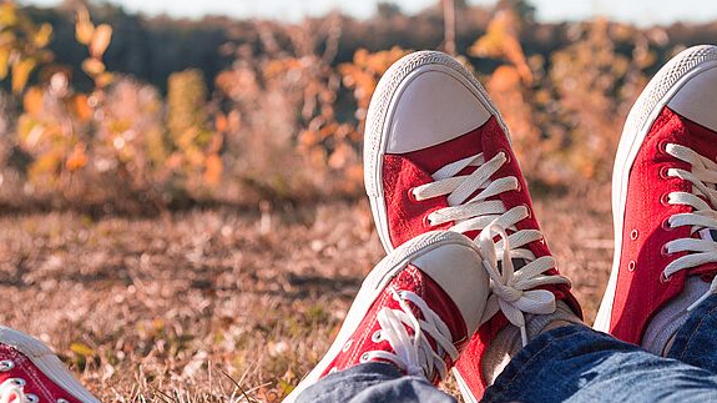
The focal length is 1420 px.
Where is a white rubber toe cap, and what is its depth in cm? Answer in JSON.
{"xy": [434, 107], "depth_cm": 101.8}
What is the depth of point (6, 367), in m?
0.831
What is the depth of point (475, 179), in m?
0.998
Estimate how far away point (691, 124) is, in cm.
101.8
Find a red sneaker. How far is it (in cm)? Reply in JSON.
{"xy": [459, 191], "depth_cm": 99.4}
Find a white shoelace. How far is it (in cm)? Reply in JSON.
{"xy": [495, 236], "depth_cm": 95.3}
